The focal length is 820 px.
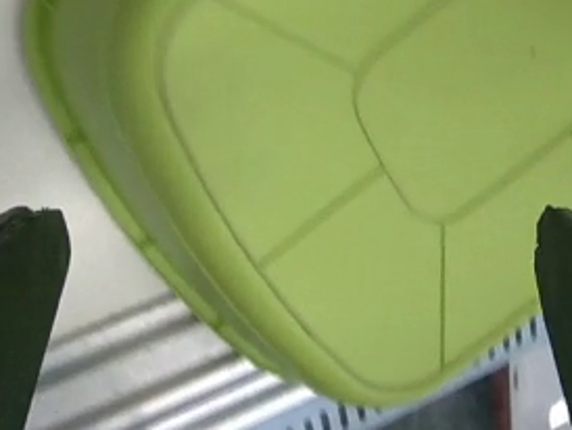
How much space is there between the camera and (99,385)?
408mm

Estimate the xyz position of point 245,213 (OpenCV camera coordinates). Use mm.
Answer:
(-15, -1, 311)

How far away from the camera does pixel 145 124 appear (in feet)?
0.95

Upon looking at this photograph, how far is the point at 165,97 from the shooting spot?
0.28m

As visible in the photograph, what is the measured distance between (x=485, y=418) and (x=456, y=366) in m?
0.15

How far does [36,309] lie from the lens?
0.459 feet

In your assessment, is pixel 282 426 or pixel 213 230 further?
pixel 282 426

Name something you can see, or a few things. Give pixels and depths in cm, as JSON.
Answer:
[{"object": "lime tub", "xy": [460, 7], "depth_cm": 31.7}]

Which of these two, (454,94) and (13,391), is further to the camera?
(454,94)

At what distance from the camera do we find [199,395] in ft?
1.42

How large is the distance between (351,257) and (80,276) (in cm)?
13.1

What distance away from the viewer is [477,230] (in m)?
0.36

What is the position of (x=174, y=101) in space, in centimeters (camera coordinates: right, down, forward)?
(-3.9, -4.0, 28.6)

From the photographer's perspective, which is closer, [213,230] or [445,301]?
[213,230]

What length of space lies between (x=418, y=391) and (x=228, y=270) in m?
0.12

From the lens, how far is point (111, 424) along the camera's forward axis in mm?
419

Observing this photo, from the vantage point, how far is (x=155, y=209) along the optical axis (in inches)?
12.70
